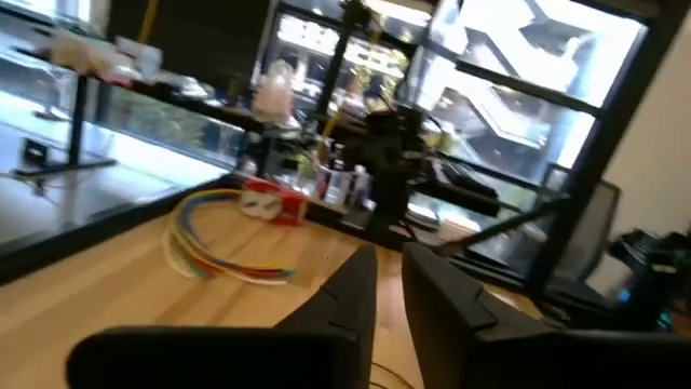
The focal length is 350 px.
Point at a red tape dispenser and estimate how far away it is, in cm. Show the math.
Location: (270, 201)
Edge pixels: (242, 193), (305, 213)
Apparent span = √((305 − 242)² + (213 − 193)²) = 66 px
True span ≈ 13.2 cm
Depth = focal length × true span ÷ apparent span = 350 × 13.2 ÷ 66 = 70.0 cm
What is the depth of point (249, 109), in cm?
227.5
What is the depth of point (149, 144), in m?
3.688
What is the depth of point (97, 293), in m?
0.372
